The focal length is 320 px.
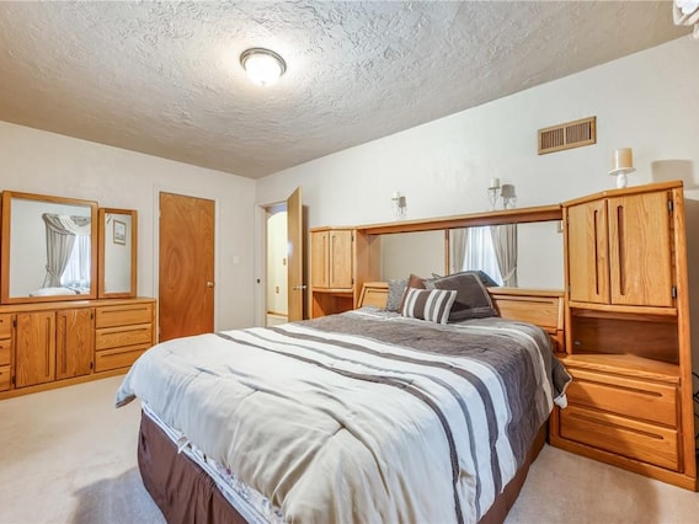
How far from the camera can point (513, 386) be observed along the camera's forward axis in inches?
56.5

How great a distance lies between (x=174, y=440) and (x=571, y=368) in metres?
2.26

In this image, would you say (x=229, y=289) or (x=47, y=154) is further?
(x=229, y=289)

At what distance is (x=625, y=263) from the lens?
74.7 inches

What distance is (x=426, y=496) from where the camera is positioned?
84 centimetres

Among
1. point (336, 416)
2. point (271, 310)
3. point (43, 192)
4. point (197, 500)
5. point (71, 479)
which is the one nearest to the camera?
point (336, 416)

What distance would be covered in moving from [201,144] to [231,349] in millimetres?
2869

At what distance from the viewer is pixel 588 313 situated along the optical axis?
2196 mm

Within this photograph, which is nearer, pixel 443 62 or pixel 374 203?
pixel 443 62

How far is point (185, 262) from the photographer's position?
4244 millimetres

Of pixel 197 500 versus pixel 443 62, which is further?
pixel 443 62

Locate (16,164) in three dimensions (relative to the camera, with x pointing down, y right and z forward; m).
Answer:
(-0.96, -3.26, 3.08)

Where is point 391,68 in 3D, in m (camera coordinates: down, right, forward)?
(-1.35, 0.29, 2.26)

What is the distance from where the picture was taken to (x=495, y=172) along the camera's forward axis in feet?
9.00

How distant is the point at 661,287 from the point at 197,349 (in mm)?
2466

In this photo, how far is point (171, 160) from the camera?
4.11 m

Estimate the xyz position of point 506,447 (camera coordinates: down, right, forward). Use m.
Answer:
(0.72, 0.61, 1.27)

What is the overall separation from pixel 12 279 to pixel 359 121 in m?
3.59

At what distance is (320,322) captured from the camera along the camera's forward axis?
237 centimetres

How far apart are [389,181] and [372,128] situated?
1.84ft

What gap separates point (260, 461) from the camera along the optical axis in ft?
2.82

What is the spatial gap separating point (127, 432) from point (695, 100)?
4277 millimetres

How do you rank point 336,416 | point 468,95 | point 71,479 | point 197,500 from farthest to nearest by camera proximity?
1. point 468,95
2. point 71,479
3. point 197,500
4. point 336,416
